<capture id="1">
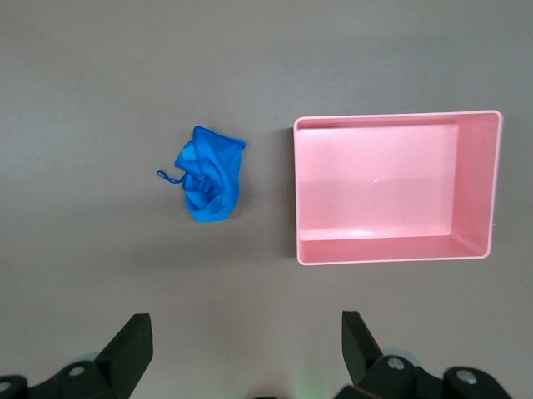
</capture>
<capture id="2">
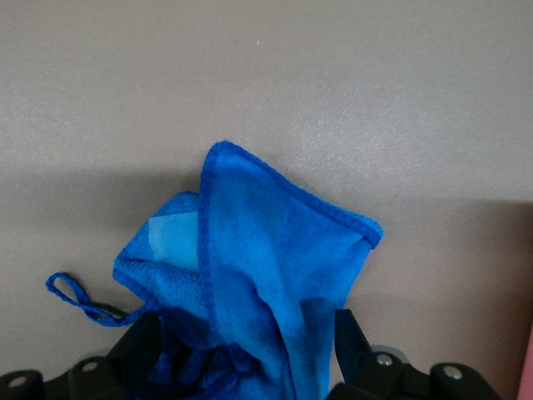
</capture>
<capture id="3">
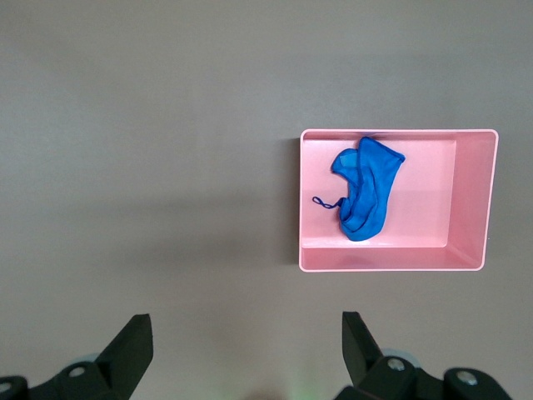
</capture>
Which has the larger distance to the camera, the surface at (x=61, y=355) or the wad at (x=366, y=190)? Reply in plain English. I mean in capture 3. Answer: Depth comparison of the surface at (x=61, y=355) and the wad at (x=366, y=190): the farther is the surface at (x=61, y=355).
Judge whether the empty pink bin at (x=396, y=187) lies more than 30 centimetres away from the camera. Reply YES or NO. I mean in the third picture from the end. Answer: YES
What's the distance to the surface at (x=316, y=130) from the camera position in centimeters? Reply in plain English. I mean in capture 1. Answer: The z-distance from the camera to the surface at (x=316, y=130) is 59.5 centimetres.
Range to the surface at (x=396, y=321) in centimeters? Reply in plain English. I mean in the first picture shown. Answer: The camera is separated from the surface at (x=396, y=321) by 66.2 centimetres.
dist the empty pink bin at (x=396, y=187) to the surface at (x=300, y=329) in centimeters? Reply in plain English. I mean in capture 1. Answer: Taking depth into account, the empty pink bin at (x=396, y=187) and the surface at (x=300, y=329) are 34.6 centimetres apart.
